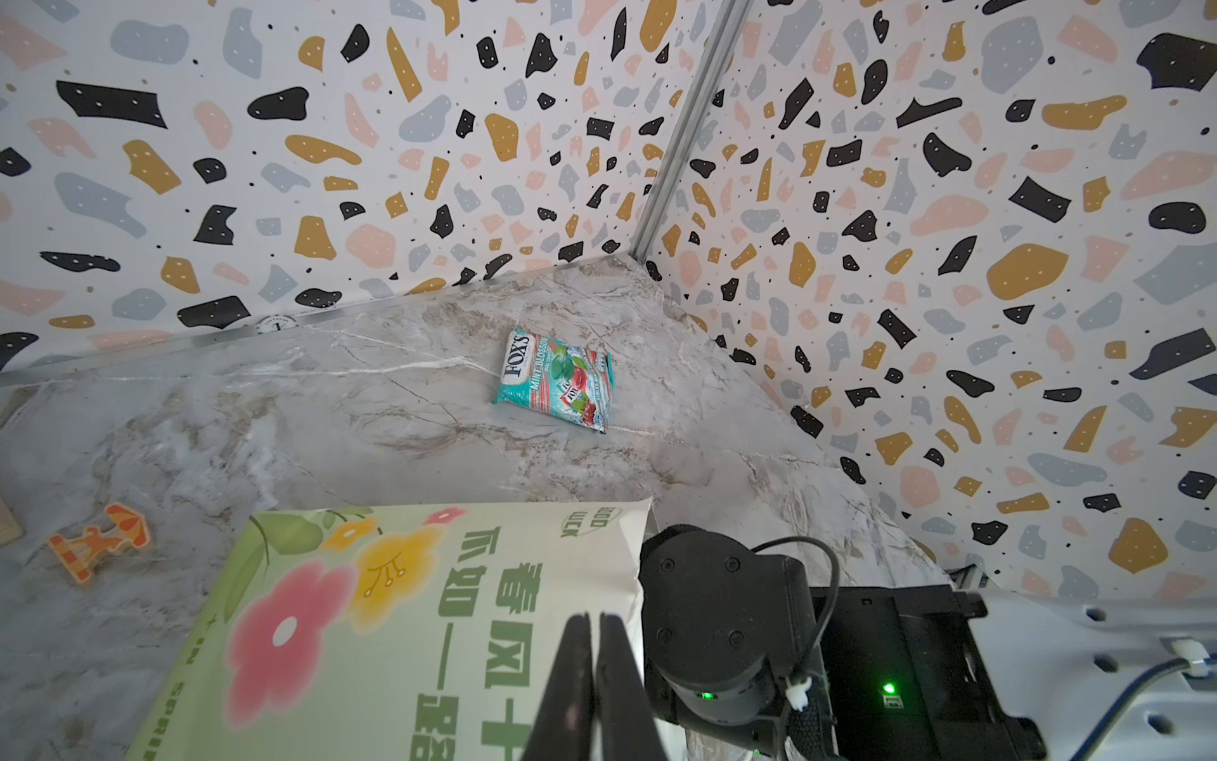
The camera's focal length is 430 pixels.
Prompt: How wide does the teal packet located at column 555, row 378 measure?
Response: Approx. 13.9 centimeters.

